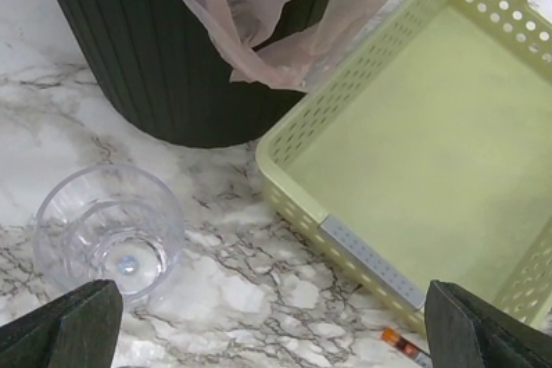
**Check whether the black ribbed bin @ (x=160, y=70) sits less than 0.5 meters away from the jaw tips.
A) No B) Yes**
B

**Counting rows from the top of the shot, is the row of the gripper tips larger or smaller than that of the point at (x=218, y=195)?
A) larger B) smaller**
A

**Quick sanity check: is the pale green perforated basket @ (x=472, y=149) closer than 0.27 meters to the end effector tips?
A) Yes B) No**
B

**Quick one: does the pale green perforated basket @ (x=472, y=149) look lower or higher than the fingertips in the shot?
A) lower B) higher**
B

